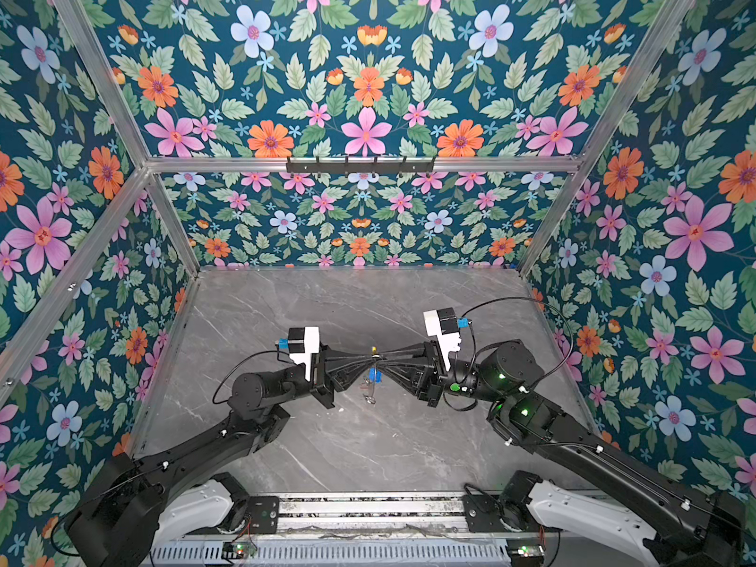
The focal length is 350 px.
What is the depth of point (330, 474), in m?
0.81
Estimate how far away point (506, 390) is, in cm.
51.2
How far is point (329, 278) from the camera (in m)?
1.20
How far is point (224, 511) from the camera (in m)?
0.62
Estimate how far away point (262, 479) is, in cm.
80.9
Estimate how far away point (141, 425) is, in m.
0.93
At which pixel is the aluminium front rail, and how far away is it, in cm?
(398, 518), 76.0 cm
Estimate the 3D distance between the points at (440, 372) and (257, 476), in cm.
54.1
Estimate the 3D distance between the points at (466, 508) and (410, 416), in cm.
23.1
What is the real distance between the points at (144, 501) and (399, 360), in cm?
38.0
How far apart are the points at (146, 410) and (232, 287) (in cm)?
44.8
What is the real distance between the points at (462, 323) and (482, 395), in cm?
12.4
